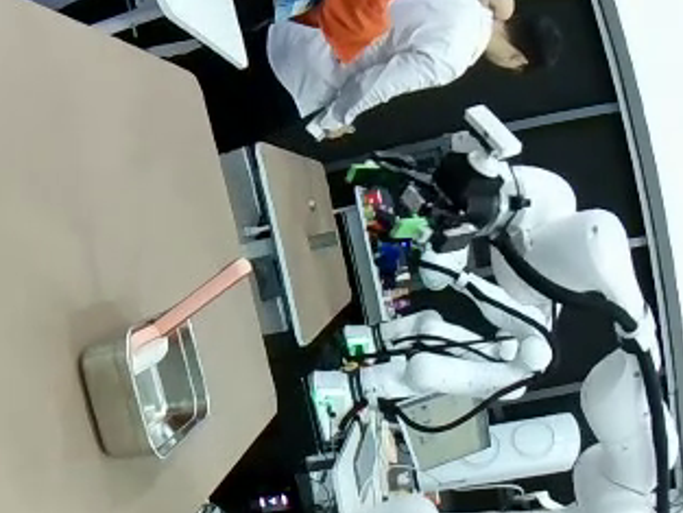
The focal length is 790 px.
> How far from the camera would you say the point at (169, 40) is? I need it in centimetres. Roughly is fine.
~169 centimetres.
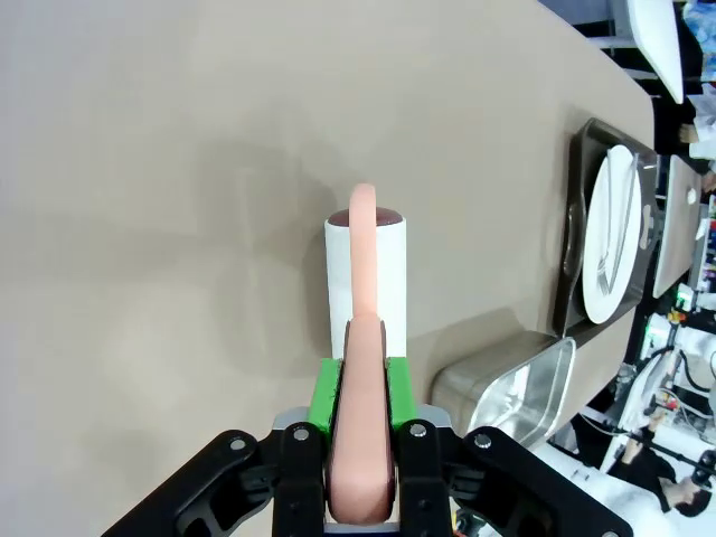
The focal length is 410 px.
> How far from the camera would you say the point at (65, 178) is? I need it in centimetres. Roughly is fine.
~16 centimetres.
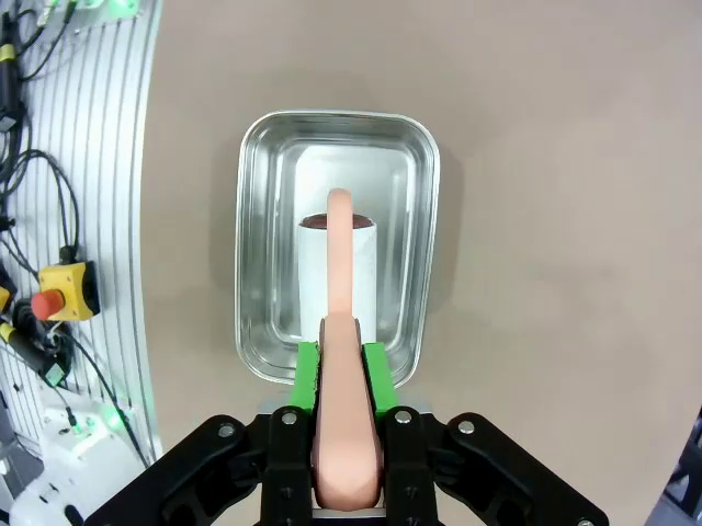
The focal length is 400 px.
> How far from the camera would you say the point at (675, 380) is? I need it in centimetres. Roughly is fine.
~30 centimetres.
